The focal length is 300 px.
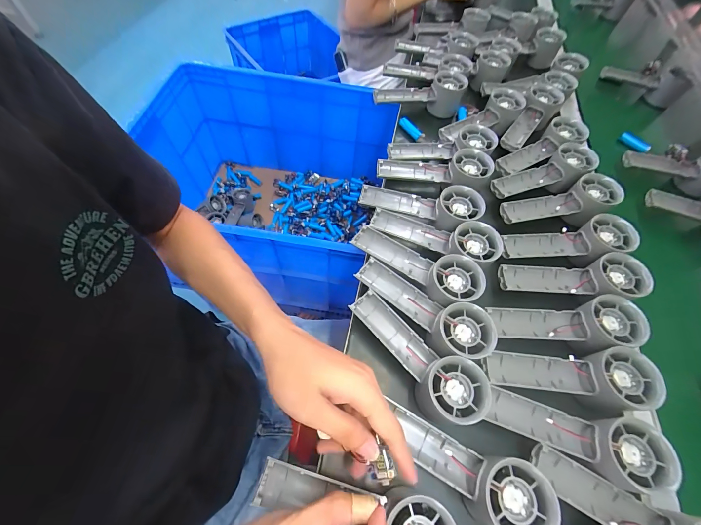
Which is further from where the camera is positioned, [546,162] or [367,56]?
[367,56]

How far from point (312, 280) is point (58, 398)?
471 mm

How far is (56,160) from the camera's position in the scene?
19.7cm

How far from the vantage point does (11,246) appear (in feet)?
0.574

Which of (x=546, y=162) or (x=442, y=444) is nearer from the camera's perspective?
(x=442, y=444)

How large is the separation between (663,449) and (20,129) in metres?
0.526

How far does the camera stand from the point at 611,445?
0.870ft

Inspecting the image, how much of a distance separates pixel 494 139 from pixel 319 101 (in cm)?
47.2

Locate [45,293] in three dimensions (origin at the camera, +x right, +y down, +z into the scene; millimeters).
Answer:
(-198, 20, 195)

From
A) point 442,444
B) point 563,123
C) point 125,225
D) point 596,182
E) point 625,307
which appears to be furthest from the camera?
point 563,123

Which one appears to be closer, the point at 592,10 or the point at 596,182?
the point at 596,182

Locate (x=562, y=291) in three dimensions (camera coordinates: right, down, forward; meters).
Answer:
(0.252, 0.034, 0.357)

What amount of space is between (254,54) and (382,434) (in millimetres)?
1675

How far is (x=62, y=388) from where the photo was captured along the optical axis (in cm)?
20.6

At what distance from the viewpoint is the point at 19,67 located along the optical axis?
0.599 ft

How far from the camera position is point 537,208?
431mm

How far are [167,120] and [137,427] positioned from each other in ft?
2.237

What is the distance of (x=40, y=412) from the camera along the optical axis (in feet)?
0.645

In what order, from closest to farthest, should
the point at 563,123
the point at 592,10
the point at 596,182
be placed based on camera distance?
the point at 596,182
the point at 563,123
the point at 592,10

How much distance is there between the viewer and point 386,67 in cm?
56.9

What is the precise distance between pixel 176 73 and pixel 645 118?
3.513 ft

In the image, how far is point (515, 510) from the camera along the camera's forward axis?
0.240 metres

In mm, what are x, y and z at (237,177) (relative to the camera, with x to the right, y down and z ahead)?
(-351, -265, 934)
